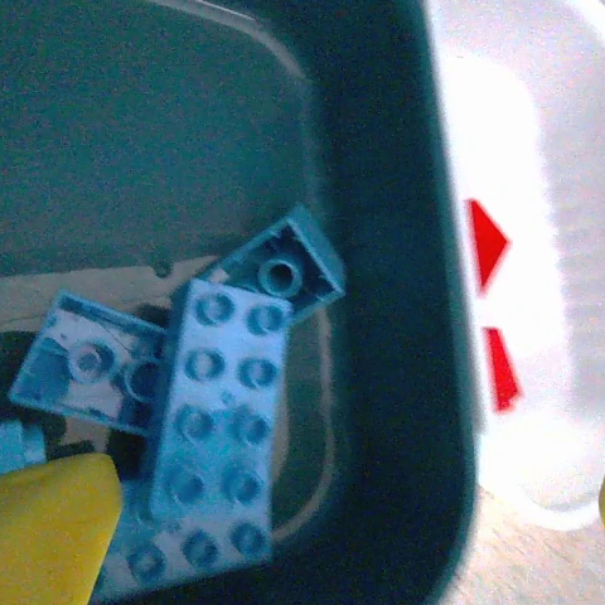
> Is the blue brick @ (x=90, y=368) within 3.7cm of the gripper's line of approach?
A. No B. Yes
A
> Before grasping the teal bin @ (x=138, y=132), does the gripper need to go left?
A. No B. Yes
B
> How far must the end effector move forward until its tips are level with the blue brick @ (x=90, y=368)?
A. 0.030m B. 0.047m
B
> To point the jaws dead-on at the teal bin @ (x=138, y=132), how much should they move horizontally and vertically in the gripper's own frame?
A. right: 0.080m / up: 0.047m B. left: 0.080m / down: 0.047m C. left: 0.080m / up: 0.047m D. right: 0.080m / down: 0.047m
C
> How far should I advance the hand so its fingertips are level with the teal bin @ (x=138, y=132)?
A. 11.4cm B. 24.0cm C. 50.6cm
A
